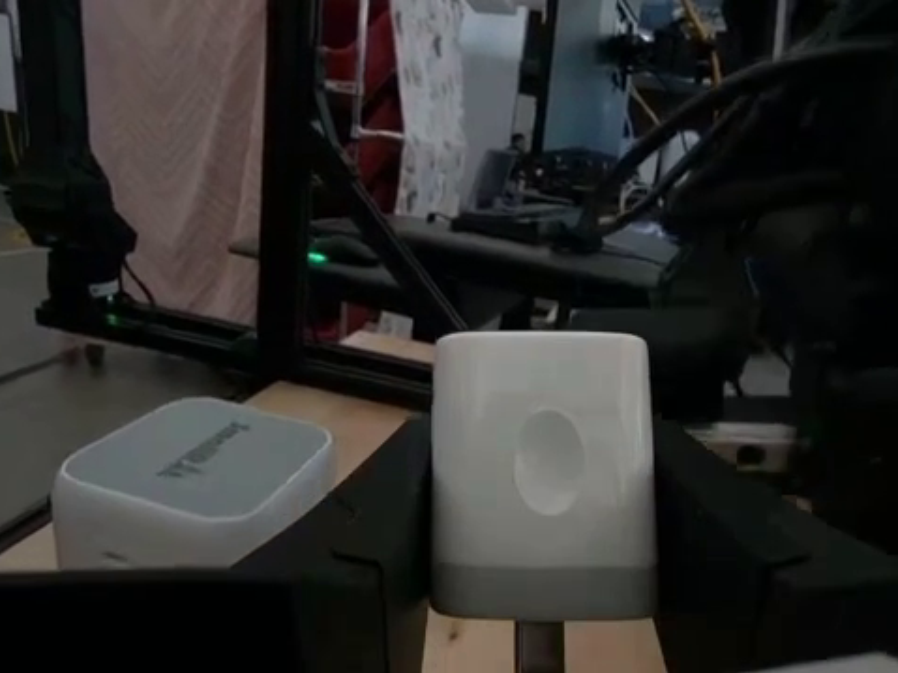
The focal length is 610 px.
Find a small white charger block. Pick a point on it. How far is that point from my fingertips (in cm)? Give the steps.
Where the fingertips would meet: at (531, 440), depth ~ 10.9 cm
Small white charger block: at (544, 443), depth ~ 8.3 cm
Ahead = object depth - fingertip depth = 8.3 - 10.9 = -2.6 cm
Right of the fingertips ~ -0.1 cm
Down from the fingertips ~ -0.4 cm
Distance = sqrt(ahead**2 + right**2 + down**2) = sqrt((-2.6)**2 + (-0.1)**2 + (-0.4)**2) = 2.6 cm
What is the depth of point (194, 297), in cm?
223.4
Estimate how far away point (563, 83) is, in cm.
86.9
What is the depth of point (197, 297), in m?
2.232
